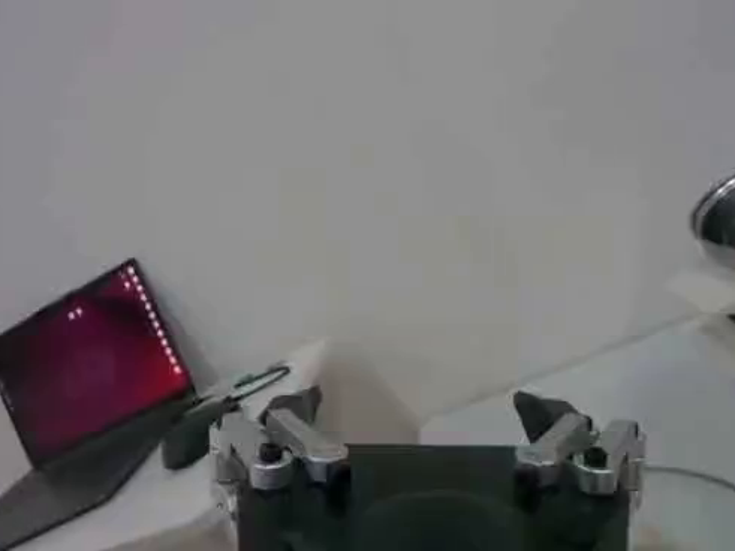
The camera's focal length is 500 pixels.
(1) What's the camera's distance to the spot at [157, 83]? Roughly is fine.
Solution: 75 centimetres
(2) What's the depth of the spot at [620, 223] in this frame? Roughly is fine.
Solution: 65 centimetres
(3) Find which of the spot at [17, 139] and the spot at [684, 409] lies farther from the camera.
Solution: the spot at [17, 139]
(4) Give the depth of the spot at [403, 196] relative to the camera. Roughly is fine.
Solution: 70 centimetres
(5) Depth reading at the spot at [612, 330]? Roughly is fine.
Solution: 69 centimetres
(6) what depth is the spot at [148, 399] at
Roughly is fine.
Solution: 85 centimetres
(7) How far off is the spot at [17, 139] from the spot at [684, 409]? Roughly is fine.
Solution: 103 centimetres
